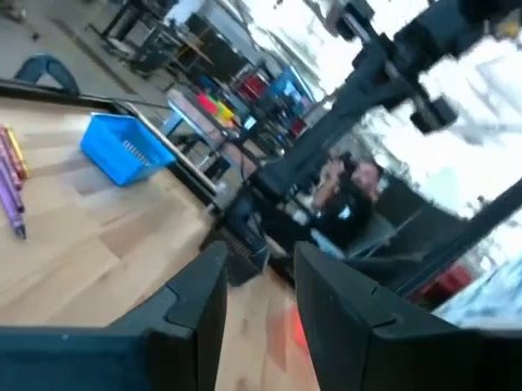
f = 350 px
**Imagine wiping the image blank with a sideways stroke beginning at the right border. Does the yellow crayon vanish ahead of the centre point?
(A) no (B) yes**
A

**Is nudging the yellow crayon to the left in the camera frame the way to close the gap between it and the gripper?
(A) yes (B) no**
B

